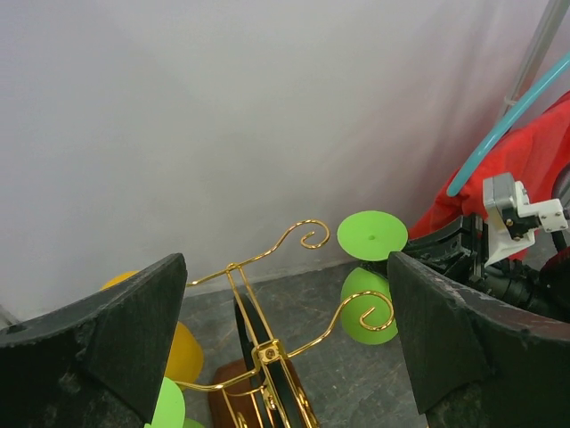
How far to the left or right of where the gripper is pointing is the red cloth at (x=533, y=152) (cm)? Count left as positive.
-27.0
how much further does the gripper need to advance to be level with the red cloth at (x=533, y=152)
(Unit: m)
0.210
